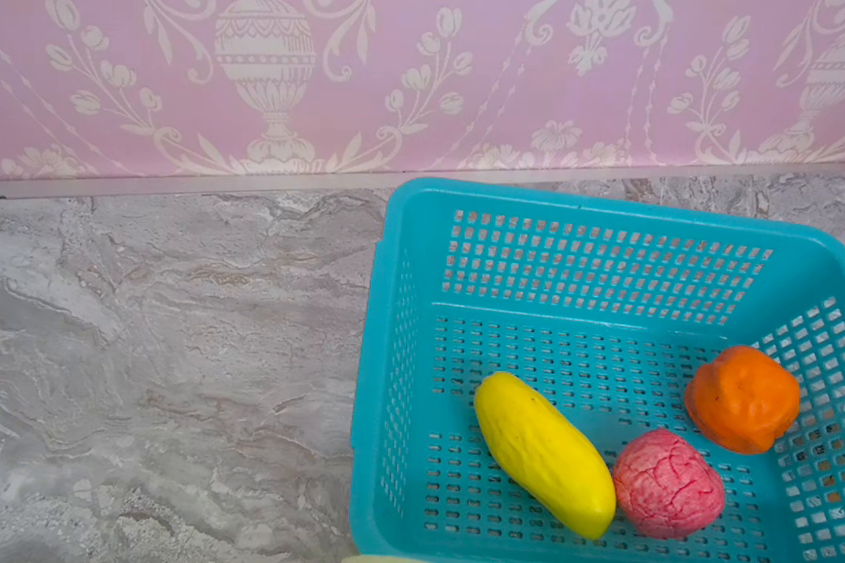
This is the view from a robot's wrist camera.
When sorting by increasing size, is it an error if the teal basket at (x=583, y=294) comes earlier than the long yellow fruit at (x=540, y=447)?
a: yes
b: no
-> a
Claim one says the teal basket at (x=583, y=294) is the smaller object; claim two says the long yellow fruit at (x=540, y=447) is the smaller object. Which is wrong, claim one or claim two?
a: claim one
b: claim two
-> a
Measuring x from the photo's centre, increasing to the right, is the teal basket at (x=583, y=294)'s horizontal error negative or positive?
a: negative
b: positive
-> b
